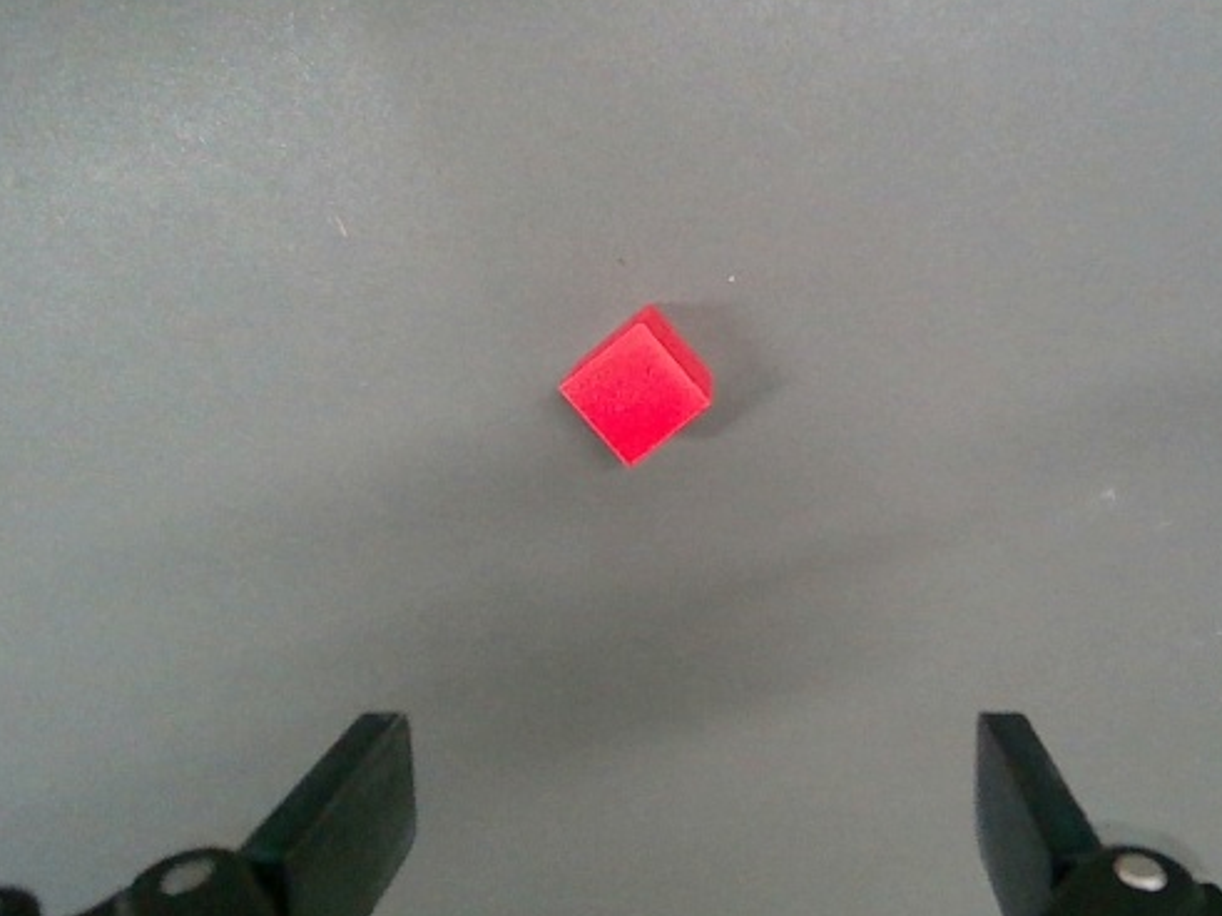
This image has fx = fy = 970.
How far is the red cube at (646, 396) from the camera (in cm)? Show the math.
Real size ≈ 3.9 cm
Opposite edges: (602, 340), (676, 434)
Apparent size = √((676 − 602)² + (434 − 340)²) = 120 px
Depth = focal length × real size ÷ apparent size = 970 × 3.9 ÷ 120 = 31.5 cm
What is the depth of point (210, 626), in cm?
36.7
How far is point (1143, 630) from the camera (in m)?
0.371
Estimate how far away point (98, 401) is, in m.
0.346
